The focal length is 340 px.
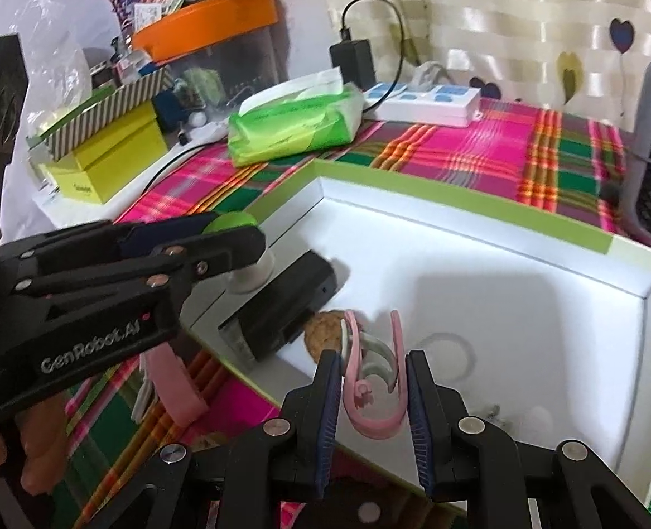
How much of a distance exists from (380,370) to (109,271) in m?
0.10

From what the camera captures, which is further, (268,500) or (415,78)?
(415,78)

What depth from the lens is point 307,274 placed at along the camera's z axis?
0.17 metres

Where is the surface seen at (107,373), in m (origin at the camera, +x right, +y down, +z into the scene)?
(-0.154, 0.072, 0.195)

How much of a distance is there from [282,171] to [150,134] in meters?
0.29

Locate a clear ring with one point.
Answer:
(447, 355)

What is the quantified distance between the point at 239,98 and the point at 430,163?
426mm

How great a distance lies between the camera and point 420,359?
4.19 inches

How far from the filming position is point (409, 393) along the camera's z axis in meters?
0.10

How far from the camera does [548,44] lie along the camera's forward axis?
0.31 m

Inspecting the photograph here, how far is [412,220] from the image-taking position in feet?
0.72

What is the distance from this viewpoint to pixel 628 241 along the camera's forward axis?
0.12 meters

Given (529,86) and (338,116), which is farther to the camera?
(529,86)

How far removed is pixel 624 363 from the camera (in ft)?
0.37

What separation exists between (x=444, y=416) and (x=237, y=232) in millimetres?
111

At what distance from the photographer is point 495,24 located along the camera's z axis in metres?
0.31

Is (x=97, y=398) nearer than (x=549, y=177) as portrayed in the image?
Yes

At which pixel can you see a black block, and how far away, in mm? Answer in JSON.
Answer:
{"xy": [282, 313], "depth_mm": 164}

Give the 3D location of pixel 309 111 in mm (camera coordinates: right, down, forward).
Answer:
(-20, -154, 325)
